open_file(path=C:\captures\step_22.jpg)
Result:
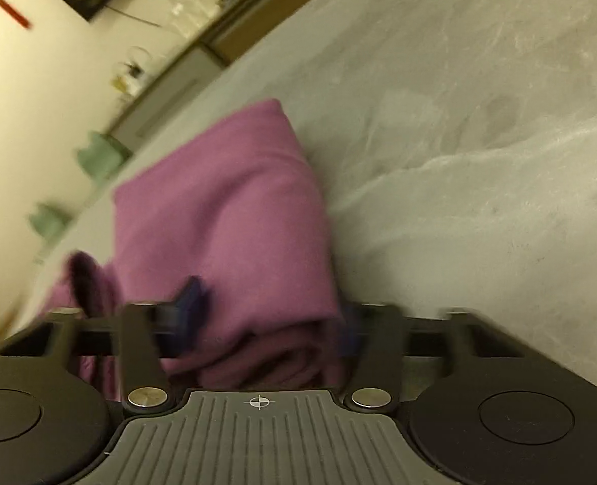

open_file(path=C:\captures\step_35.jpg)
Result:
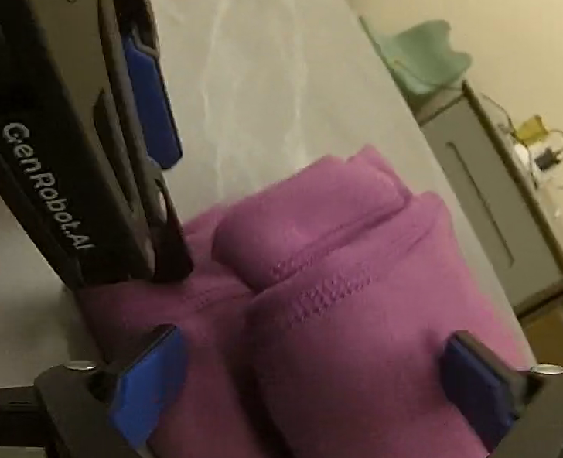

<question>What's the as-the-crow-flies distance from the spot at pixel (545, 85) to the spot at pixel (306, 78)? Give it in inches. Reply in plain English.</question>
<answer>Between the spot at pixel (545, 85) and the spot at pixel (306, 78), the distance is 57.6 inches.</answer>
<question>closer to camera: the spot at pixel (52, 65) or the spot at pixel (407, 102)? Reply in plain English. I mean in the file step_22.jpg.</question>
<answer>Looking at the spot at pixel (52, 65) and the spot at pixel (407, 102), the camera sits closer to the spot at pixel (407, 102).</answer>
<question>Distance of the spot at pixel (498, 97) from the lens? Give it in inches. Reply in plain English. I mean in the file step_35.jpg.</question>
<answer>The spot at pixel (498, 97) has a depth from the camera of 67.3 inches.</answer>
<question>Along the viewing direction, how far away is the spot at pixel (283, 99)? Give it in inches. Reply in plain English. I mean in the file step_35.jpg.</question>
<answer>In camera coordinates, the spot at pixel (283, 99) has a depth of 14.9 inches.</answer>
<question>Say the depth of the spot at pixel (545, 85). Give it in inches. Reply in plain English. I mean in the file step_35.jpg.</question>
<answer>From where the picture was taken, the spot at pixel (545, 85) is about 63.6 inches away.</answer>
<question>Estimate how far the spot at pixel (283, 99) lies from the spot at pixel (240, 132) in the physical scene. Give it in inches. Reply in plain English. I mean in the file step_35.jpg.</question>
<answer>The vector from the spot at pixel (240, 132) to the spot at pixel (283, 99) has a length of 3.1 inches.</answer>
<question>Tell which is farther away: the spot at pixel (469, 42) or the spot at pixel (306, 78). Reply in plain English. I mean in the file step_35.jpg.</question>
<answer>For the spot at pixel (469, 42) versus the spot at pixel (306, 78), the deeper object is the spot at pixel (469, 42).</answer>
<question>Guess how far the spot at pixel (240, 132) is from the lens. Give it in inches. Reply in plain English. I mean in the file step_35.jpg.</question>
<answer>From where the picture was taken, the spot at pixel (240, 132) is about 12.2 inches away.</answer>
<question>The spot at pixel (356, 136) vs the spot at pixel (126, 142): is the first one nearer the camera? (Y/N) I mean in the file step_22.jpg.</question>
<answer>Y.</answer>
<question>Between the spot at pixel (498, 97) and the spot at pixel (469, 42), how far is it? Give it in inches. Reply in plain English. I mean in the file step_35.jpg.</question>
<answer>The distance separating the spot at pixel (469, 42) and the spot at pixel (498, 97) is roughly 9.2 inches.</answer>
